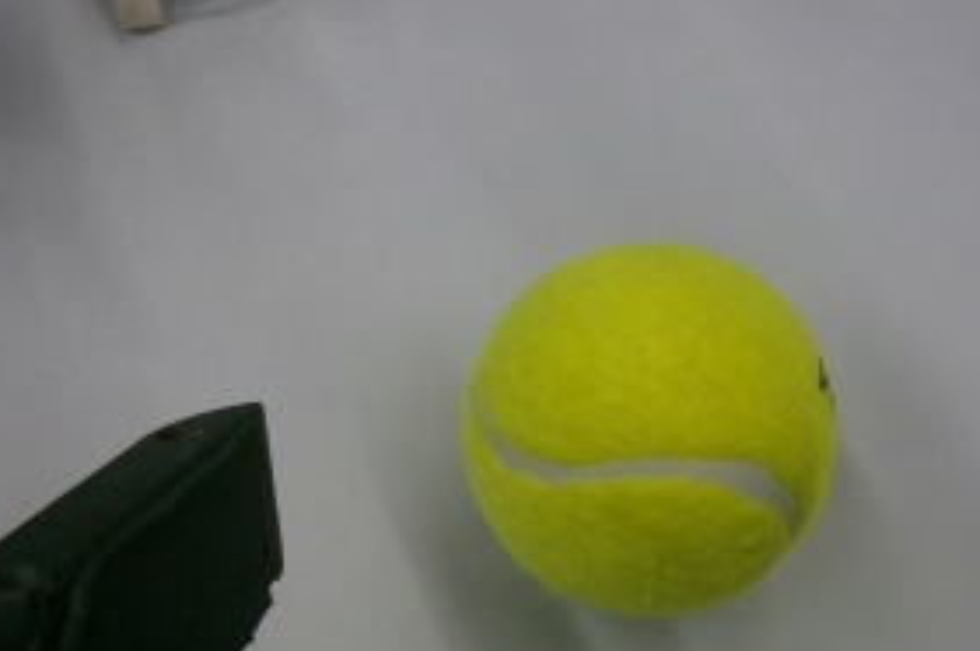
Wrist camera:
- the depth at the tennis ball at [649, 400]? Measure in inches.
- About 4.3 in.
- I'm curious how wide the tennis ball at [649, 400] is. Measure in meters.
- About 0.060 m.
